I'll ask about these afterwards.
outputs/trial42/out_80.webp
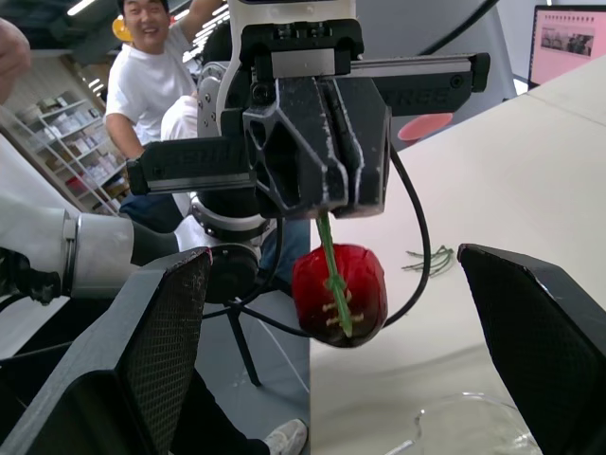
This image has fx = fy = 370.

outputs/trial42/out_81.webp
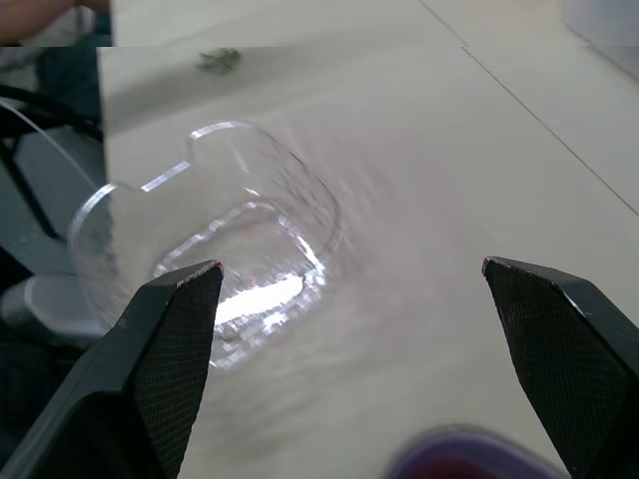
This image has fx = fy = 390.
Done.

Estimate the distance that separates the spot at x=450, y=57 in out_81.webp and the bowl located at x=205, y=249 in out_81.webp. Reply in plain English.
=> It's about 32.2 cm.
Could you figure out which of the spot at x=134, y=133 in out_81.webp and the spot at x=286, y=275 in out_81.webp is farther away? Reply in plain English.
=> I think the spot at x=134, y=133 in out_81.webp.
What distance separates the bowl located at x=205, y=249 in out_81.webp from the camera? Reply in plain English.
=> Looks like 32.5 cm.
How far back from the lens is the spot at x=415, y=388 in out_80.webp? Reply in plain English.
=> The depth is 29.0 cm.
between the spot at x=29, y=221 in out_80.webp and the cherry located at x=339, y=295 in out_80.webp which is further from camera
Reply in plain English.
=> The spot at x=29, y=221 in out_80.webp lies farther out.
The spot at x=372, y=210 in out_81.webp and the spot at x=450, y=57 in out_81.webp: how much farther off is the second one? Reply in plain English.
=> 9.4 cm farther.
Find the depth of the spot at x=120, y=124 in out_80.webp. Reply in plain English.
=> About 134.1 cm from the camera.
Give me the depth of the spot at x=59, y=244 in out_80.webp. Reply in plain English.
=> Maybe 26.6 cm.
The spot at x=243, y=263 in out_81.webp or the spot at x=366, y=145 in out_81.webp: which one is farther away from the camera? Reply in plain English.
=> The farther one is the spot at x=366, y=145 in out_81.webp.
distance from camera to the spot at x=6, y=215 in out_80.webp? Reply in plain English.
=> It's roughly 25.0 cm from the lens.
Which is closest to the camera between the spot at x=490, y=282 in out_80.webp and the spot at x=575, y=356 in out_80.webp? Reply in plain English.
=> The spot at x=575, y=356 in out_80.webp.
